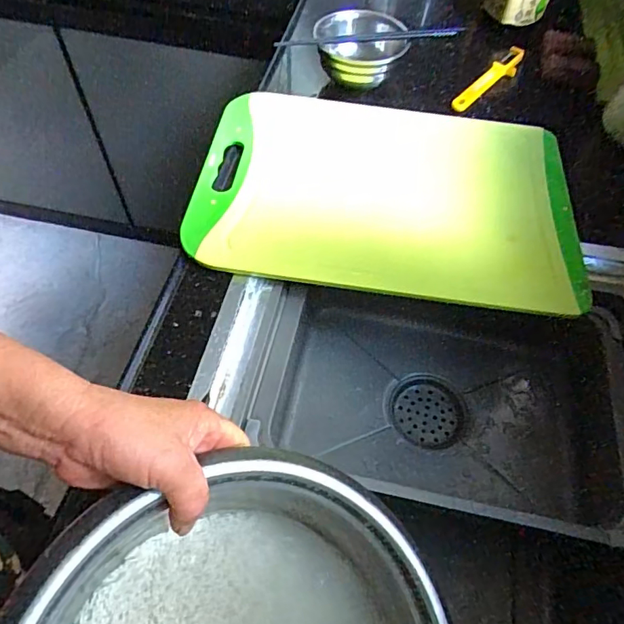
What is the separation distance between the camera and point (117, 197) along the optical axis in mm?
1555

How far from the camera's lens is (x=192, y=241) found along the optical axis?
0.507m

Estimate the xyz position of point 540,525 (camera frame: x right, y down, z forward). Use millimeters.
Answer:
(191, 178, 408)

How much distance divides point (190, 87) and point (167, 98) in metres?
0.079

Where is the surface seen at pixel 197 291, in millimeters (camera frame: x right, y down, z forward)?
(-114, -20, 487)

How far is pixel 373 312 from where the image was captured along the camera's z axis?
60.9 cm

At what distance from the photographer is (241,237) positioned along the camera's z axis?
527 millimetres

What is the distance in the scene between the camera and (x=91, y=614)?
31.6 cm

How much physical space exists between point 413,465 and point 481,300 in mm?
186

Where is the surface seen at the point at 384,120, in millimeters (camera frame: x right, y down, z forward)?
(98, -260, 664)

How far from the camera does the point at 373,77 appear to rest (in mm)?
653

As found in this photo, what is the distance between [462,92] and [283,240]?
362 millimetres

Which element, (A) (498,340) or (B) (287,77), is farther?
(B) (287,77)

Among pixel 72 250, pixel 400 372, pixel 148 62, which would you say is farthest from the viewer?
pixel 72 250

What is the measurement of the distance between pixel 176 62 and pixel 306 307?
0.812m

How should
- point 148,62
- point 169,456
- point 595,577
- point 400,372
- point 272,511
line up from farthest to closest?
point 148,62, point 400,372, point 595,577, point 272,511, point 169,456

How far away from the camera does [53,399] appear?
25.3 centimetres

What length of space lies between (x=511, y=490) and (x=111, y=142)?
1.367 metres

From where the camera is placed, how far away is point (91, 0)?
39.83 inches

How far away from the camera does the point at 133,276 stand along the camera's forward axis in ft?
5.031

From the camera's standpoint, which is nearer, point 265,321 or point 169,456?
point 169,456

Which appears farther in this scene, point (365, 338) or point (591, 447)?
point (365, 338)

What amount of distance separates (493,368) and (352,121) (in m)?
0.372
